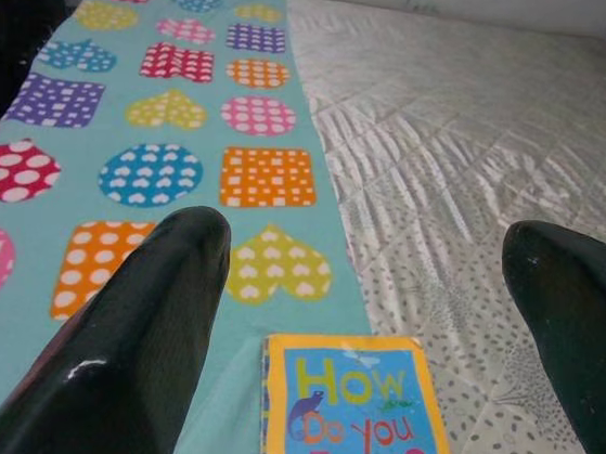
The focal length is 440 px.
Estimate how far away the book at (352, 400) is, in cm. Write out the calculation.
True size ≈ 15.5 cm
Endpoints: (262, 400), (435, 400)
Size in pixels = 435 − 262 = 173 px
Distance = focal length × true size / size in pixels = 440 × 15.5 / 173 = 39.4 cm
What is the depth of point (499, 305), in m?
0.52
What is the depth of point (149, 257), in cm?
7.4
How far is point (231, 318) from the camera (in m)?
0.43
